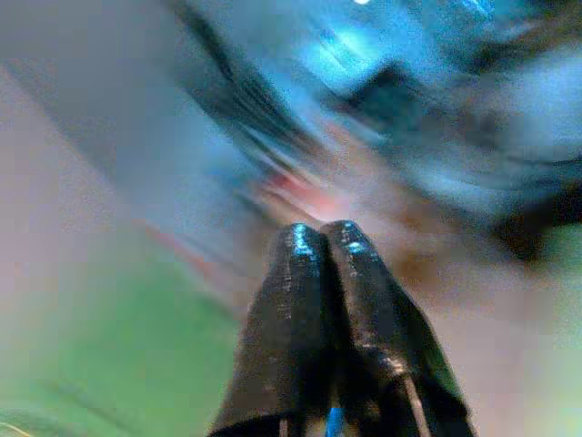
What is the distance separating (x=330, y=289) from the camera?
0.225 feet

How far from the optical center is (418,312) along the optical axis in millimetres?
65

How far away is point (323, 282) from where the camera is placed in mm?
69

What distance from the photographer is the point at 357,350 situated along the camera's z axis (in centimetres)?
6.1
